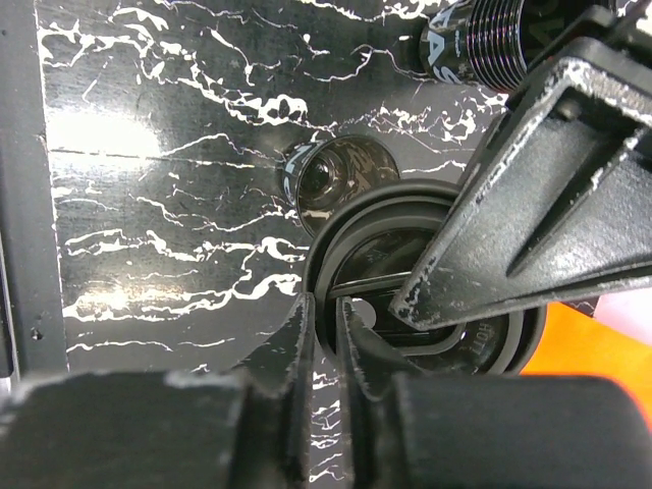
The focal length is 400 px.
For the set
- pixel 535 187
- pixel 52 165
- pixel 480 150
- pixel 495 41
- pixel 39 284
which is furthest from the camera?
pixel 39 284

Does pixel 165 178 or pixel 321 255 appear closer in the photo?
pixel 321 255

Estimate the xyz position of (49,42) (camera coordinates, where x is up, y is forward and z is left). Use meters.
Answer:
(0.148, 0.282, 0.200)

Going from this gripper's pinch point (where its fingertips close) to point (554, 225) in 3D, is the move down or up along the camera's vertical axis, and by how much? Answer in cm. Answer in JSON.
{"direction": "up", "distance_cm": 2.6}

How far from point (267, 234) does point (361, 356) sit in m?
0.31

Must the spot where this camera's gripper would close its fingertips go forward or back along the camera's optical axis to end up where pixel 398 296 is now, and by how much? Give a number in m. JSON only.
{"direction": "back", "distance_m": 0.023}

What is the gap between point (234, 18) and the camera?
318mm

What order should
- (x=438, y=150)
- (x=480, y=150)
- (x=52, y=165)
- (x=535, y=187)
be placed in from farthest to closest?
(x=438, y=150) → (x=52, y=165) → (x=480, y=150) → (x=535, y=187)

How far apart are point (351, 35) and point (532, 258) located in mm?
311

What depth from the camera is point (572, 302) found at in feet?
1.94

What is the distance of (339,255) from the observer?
0.14 metres

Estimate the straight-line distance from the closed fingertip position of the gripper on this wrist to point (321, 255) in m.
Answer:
0.02

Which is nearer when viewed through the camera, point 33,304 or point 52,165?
point 52,165

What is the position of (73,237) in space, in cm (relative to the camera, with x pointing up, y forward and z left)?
(0.9, 32.8, 21.3)

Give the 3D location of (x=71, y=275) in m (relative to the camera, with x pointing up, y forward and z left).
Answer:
(-0.023, 0.337, 0.220)

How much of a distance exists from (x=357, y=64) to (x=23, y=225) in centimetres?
31.2

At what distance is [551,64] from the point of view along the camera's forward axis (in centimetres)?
9.6

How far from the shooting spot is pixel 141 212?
34.0cm

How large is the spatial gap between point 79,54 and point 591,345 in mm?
493

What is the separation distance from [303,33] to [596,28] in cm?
28.9

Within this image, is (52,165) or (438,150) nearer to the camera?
(52,165)

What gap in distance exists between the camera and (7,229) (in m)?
0.31

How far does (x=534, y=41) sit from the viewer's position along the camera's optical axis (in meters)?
0.32

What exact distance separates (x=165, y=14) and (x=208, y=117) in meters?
0.08

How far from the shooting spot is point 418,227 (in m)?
0.14

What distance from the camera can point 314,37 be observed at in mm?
344

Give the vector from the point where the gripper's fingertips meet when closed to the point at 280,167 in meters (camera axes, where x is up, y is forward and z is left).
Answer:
(0.095, 0.221, 0.044)
